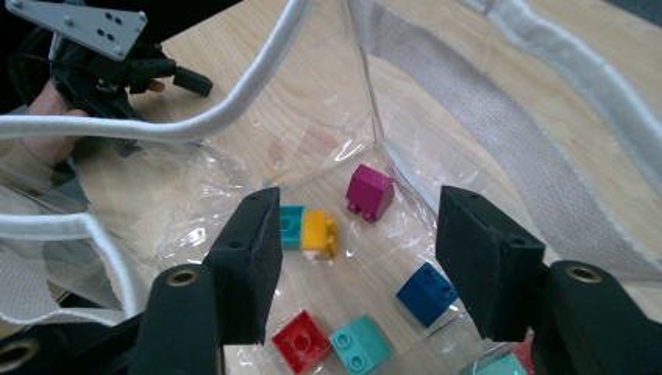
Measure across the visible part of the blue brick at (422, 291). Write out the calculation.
Physical size ≈ 3.1 cm
Endpoints: (409, 278), (443, 312)
Size in pixels = √((443 − 409)² + (312 − 278)²) = 48 px
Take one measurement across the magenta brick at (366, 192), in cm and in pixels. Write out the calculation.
Physical size ≈ 3.7 cm
Endpoints: (349, 184), (388, 204)
Size in pixels = √((388 − 349)² + (204 − 184)²) = 44 px
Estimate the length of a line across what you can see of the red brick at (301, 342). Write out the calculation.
Physical size ≈ 3.1 cm
Endpoints: (283, 356), (319, 329)
Size in pixels = √((319 − 283)² + (356 − 329)²) = 45 px
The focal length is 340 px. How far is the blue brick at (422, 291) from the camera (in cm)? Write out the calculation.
Distance = focal length × physical size / size in pixels = 340 × 3.1 / 48 = 22.0 cm
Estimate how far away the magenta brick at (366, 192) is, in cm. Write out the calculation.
Distance = focal length × physical size / size in pixels = 340 × 3.7 / 44 = 28.6 cm
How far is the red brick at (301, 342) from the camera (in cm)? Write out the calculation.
Distance = focal length × physical size / size in pixels = 340 × 3.1 / 45 = 23.4 cm
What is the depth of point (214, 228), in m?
0.314
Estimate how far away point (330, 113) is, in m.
0.361
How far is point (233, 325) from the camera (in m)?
0.075
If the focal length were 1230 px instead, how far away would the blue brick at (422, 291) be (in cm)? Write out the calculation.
Distance = focal length × physical size / size in pixels = 1230 × 3.1 / 48 = 79.4 cm
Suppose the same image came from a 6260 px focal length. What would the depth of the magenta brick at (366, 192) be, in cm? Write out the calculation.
Distance = focal length × physical size / size in pixels = 6260 × 3.7 / 44 = 526.4 cm
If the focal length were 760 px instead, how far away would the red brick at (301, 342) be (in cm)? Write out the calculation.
Distance = focal length × physical size / size in pixels = 760 × 3.1 / 45 = 52.4 cm
